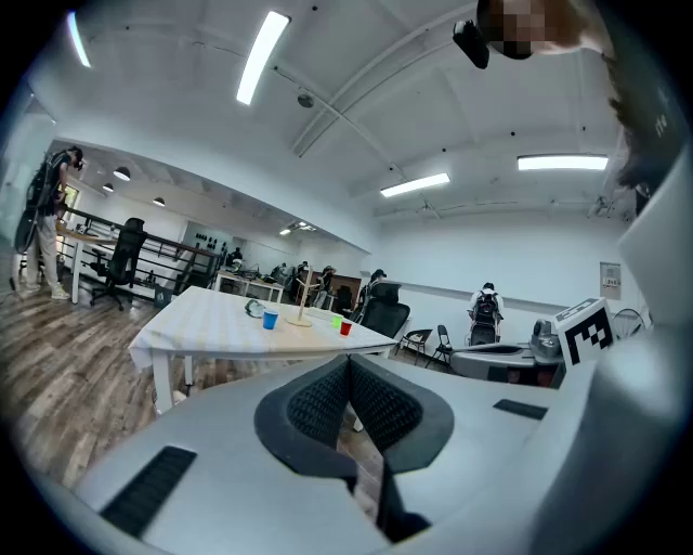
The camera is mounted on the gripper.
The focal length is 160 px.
- camera to the spot at (489, 243) distance pls
- 2.77 m
- Can you tell how far the spot at (476, 219) is from the camera?
- 3.03 m
- Quick one: depth of the spot at (235, 218)?
- 4.74 m
- Camera-to-spot at (278, 195) range?
- 3.01 m
- Which is nearer in depth, the spot at (400, 261) or the spot at (373, 163)?
- the spot at (373, 163)
- Please verify whether the lens is less than 2 m from the spot at (449, 314).
- no
- Straight-line distance, the spot at (278, 195) to the spot at (489, 243)?
- 4.51 m
